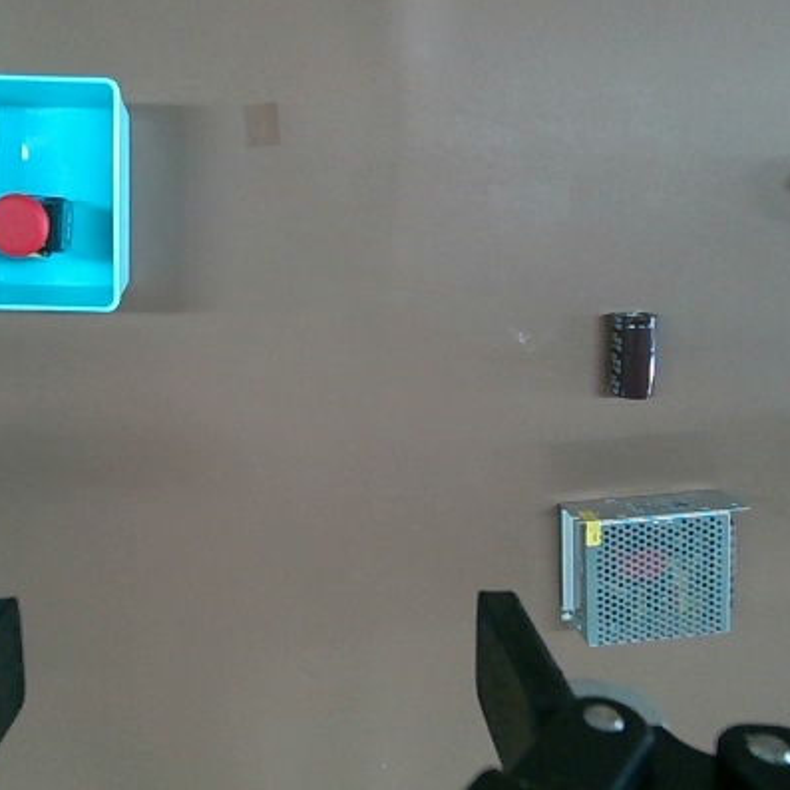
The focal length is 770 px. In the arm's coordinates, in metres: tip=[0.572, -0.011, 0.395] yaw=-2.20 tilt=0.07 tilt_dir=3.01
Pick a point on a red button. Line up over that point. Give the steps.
Red button: pixel (14, 223)
Where the gripper would land: (271, 326)
Gap right in the image ≈ -0.153 m
Gap up in the image ≈ 0.079 m
Image right, in the arm's axes = (cos(yaw), sin(yaw)) = (cos(-2.20), sin(-2.20)) = (-0.589, -0.808)
Image up, in the arm's axes = (-sin(yaw), cos(yaw)) = (0.808, -0.589)
Move = gap right × image right + gap up × image up = -0.153 × (-0.589, -0.808) + 0.079 × (0.808, -0.589) = (0.154, 0.077) m
New position = tip + move = (0.572, -0.011) + (0.154, 0.077) = (0.726, 0.066) m
Distance to move = √(0.154² + 0.077²) = 0.172 m
Lined up already (within 0.02 m)? 0.172 ≥ 0.02, so no
